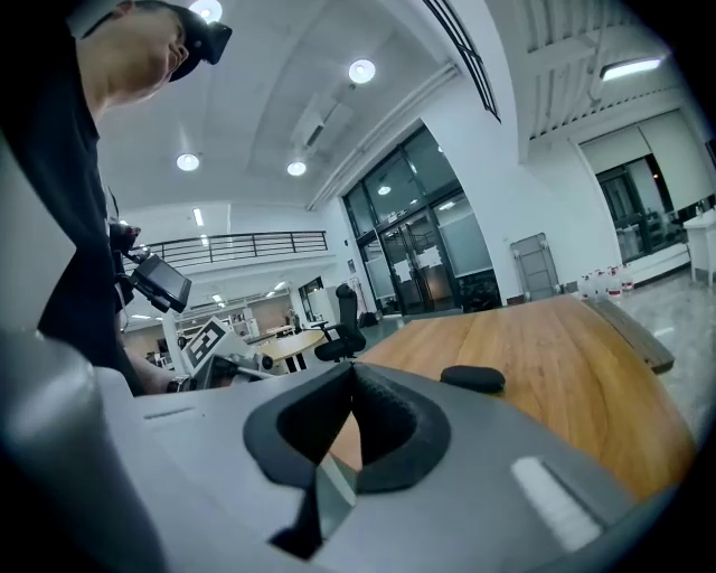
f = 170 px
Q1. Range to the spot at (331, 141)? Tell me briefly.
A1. Looking through the camera, the spot at (331, 141) is about 137.9 inches away.

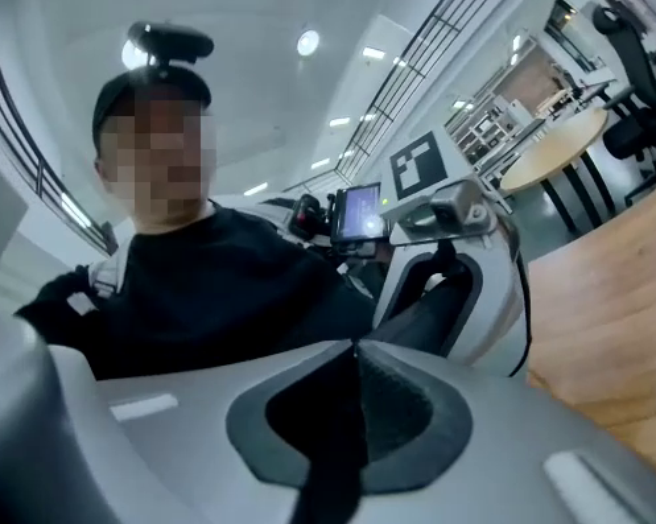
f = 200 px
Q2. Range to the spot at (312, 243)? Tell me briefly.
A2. Looking through the camera, the spot at (312, 243) is about 12.3 inches away.

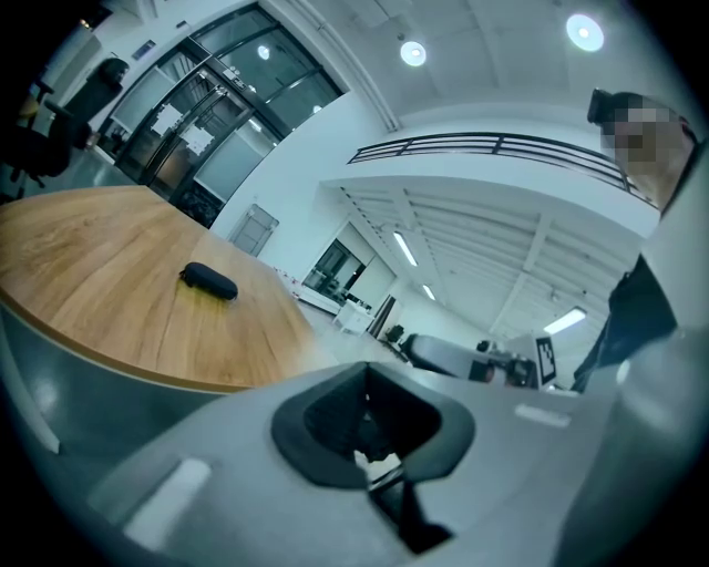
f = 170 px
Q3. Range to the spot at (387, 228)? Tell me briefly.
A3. Looking through the camera, the spot at (387, 228) is about 140.1 inches away.

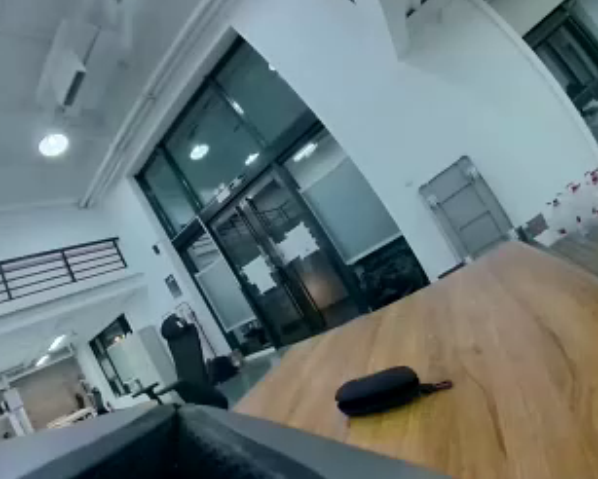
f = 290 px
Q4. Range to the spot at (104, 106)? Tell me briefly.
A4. Looking through the camera, the spot at (104, 106) is about 150.2 inches away.

